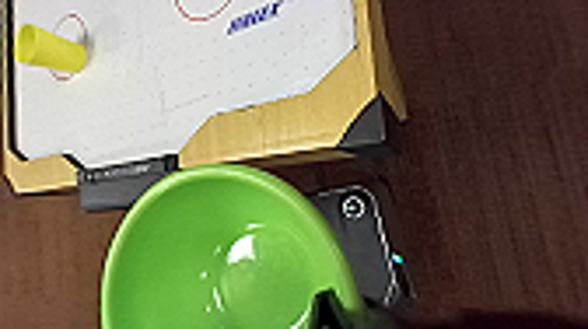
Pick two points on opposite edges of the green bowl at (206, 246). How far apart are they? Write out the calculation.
True size ~ 11.3 cm
Opposite edges: (110, 246), (337, 246)
Apparent size = 337 - 110 = 227 px
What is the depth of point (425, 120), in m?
1.007
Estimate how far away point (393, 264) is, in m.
0.785
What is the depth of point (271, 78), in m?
0.387
